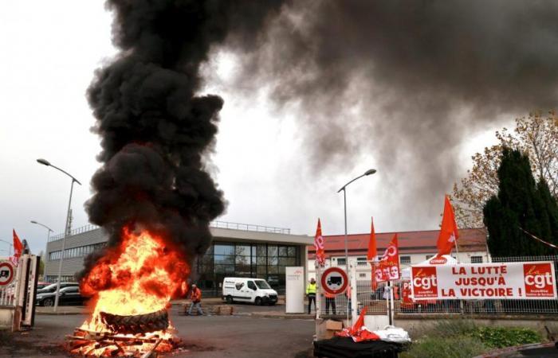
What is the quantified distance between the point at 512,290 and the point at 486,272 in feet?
2.63

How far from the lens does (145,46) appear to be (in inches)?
535

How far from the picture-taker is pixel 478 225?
90.0ft

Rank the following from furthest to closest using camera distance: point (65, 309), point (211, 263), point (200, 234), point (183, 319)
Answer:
point (211, 263), point (65, 309), point (183, 319), point (200, 234)

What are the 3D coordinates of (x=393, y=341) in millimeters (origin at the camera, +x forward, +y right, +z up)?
(8898, 2253, -3211)

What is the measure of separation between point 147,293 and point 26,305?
20.4ft

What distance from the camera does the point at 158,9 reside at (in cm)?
1380

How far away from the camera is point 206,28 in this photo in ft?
48.0

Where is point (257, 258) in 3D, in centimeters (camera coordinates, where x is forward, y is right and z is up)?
(4384, -213, -770)

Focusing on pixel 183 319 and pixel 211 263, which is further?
pixel 211 263

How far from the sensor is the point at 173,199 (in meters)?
12.8

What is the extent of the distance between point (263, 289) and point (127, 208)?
23.2m

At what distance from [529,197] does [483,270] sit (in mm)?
5291

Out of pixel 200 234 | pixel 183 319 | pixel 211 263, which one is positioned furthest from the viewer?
pixel 211 263

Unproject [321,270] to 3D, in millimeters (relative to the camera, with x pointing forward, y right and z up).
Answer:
(13773, 1300, -2807)

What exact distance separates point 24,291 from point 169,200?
22.0 ft

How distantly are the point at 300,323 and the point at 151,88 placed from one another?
12.3 meters

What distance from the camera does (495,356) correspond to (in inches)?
183

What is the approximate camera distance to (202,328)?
16766 mm

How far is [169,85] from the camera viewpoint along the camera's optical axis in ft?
42.3

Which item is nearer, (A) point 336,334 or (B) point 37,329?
(A) point 336,334

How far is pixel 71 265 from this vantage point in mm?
46125
